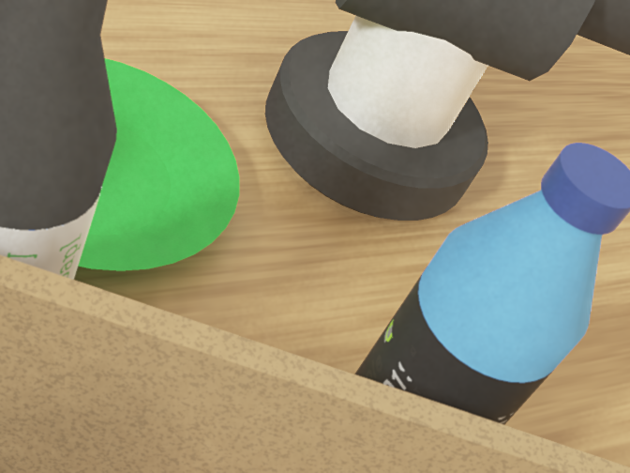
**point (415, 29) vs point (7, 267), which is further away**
point (415, 29)

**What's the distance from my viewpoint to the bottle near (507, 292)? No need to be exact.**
36 cm

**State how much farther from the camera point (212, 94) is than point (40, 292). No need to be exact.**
29 cm

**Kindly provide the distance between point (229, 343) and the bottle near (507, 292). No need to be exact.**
10 cm

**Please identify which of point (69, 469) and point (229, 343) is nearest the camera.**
point (229, 343)

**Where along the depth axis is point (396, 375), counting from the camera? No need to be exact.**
40 cm

